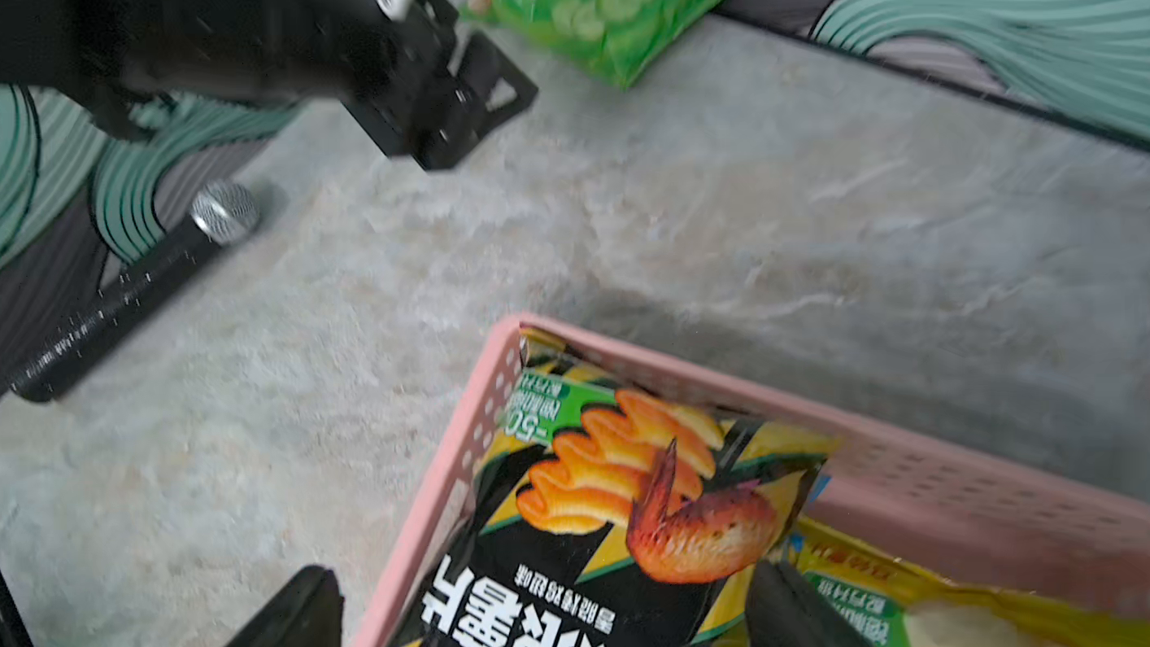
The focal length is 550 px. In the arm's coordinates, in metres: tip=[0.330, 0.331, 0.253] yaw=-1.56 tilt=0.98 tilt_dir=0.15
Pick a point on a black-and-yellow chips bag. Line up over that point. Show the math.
Black-and-yellow chips bag: pixel (585, 613)
Where the gripper would land: (607, 602)
Gap right in the picture ≈ -0.009 m
Gap up in the picture ≈ -0.004 m
Picture right, in the arm's axes = (cos(yaw), sin(yaw)) = (cos(-1.56), sin(-1.56)) = (0.011, -1.000)
Picture up, in the arm's axes = (-sin(yaw), cos(yaw)) = (1.000, 0.011)
Move = gap right × picture right + gap up × picture up = -0.009 × (0.011, -1.000) + (-0.004) × (1.000, 0.011) = (-0.004, 0.009) m
Target = tip + move = (0.330, 0.331) + (-0.004, 0.009) = (0.326, 0.340) m
Length of the move = √((-0.004)² + 0.009²) = 0.010 m
Lined up to begin with (within 0.02 m)? 0.010 < 0.02, so yes
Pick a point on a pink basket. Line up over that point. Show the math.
Pink basket: pixel (1008, 485)
Where the gripper would land: (607, 602)
Gap right in the picture ≈ 0.177 m
Gap up in the picture ≈ 0.044 m
Picture right, in the arm's axes = (cos(yaw), sin(yaw)) = (cos(-1.56), sin(-1.56)) = (0.011, -1.000)
Picture up, in the arm's axes = (-sin(yaw), cos(yaw)) = (1.000, 0.011)
Move = gap right × picture right + gap up × picture up = 0.177 × (0.011, -1.000) + 0.044 × (1.000, 0.011) = (0.046, -0.177) m
Target = tip + move = (0.330, 0.331) + (0.046, -0.177) = (0.376, 0.154) m
Length of the move = √(0.046² + (-0.177)²) = 0.183 m
Lined up to begin with (within 0.02 m)? 0.183 ≥ 0.02, so no
